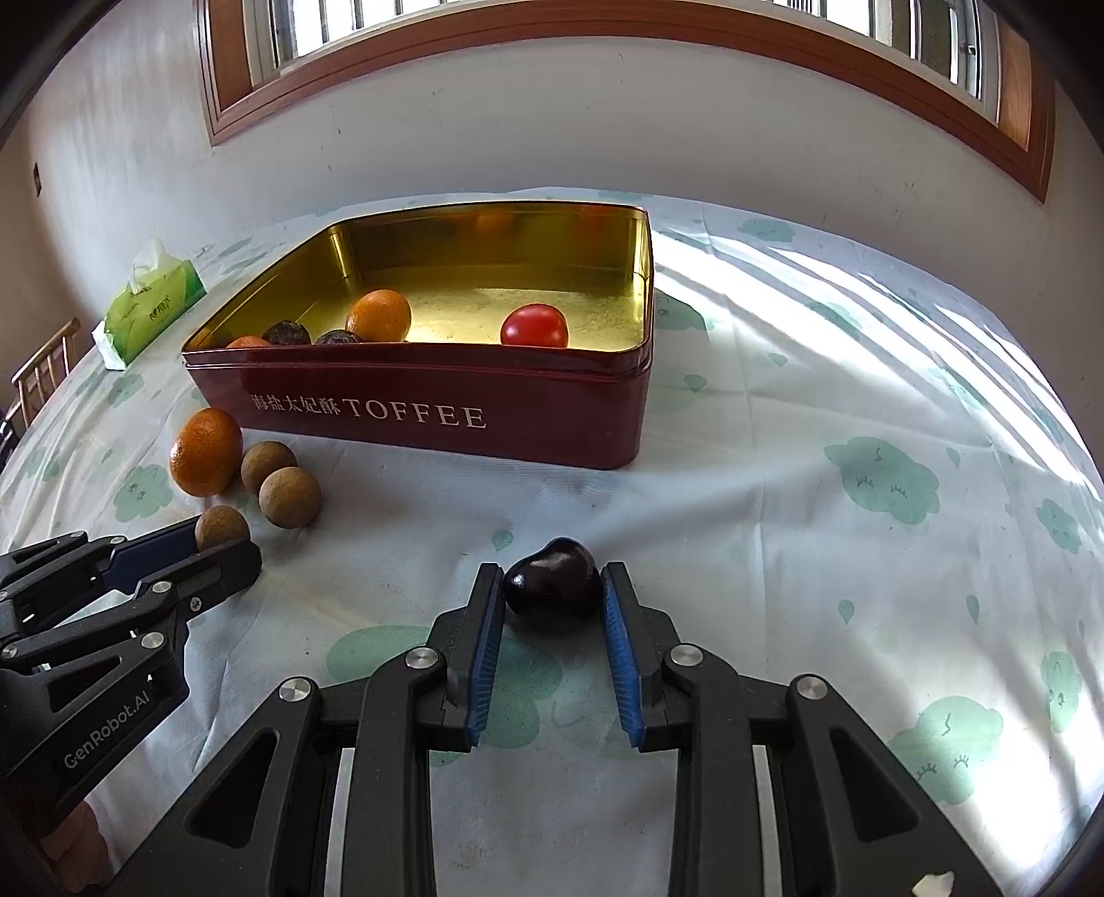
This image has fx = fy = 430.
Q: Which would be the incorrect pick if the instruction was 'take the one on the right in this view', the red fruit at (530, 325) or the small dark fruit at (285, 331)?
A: the small dark fruit
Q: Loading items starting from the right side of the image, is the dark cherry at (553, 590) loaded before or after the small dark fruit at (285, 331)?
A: before
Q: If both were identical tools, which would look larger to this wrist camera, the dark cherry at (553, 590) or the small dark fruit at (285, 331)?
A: the dark cherry
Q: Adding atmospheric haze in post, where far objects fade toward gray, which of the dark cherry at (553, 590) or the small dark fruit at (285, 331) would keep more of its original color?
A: the dark cherry
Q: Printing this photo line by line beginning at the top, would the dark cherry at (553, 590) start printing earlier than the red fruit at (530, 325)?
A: no
